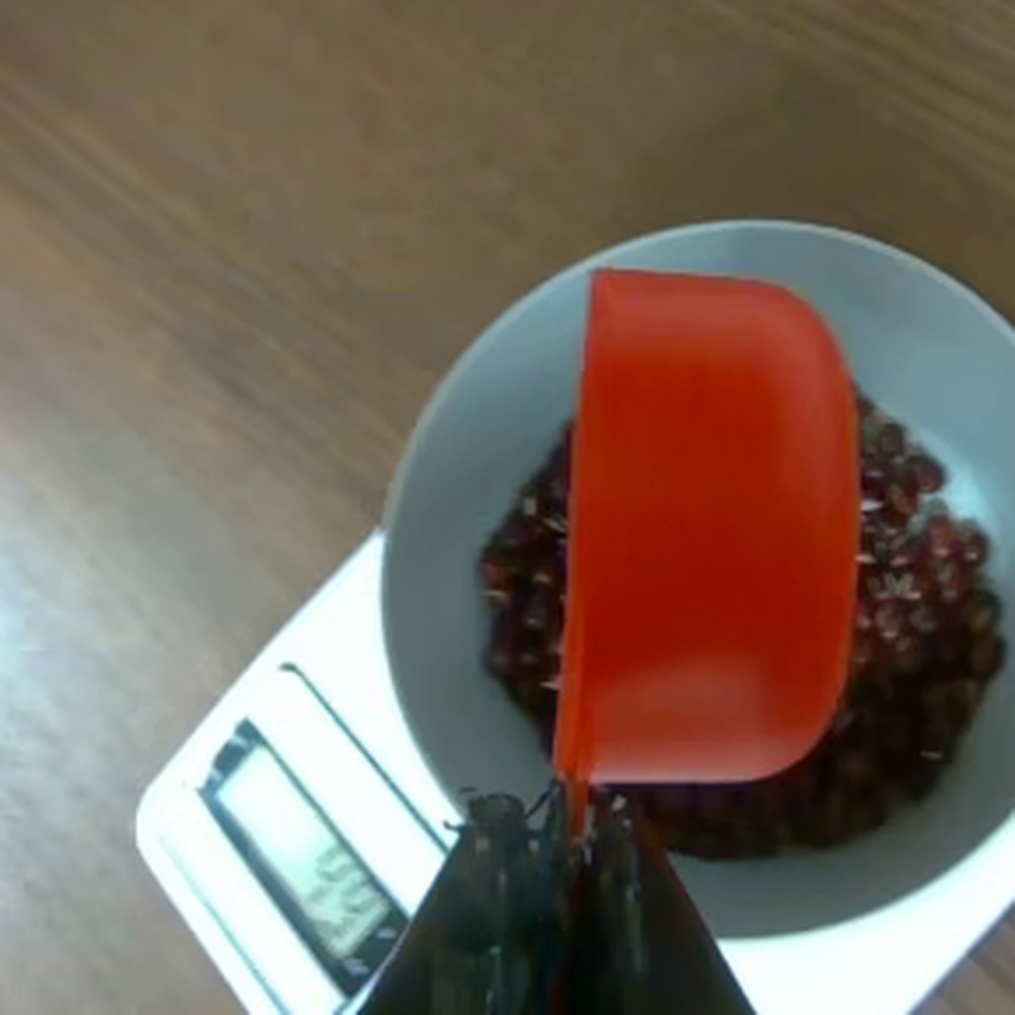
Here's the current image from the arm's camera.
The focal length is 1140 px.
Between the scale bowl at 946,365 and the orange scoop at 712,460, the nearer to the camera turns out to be the orange scoop.
